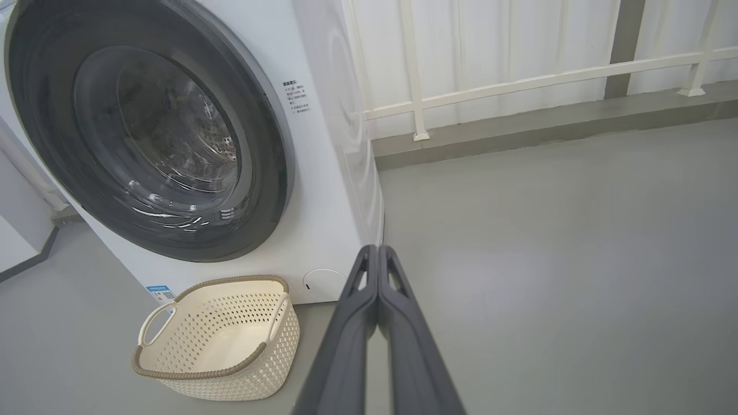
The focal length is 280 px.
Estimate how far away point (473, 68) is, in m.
1.124
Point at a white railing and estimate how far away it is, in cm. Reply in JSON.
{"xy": [626, 68], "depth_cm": 108.3}
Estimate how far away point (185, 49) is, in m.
0.362
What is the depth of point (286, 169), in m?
0.426
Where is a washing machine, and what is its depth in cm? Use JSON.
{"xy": [180, 101], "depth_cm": 45.9}
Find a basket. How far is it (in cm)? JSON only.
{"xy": [219, 353], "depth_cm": 61.7}
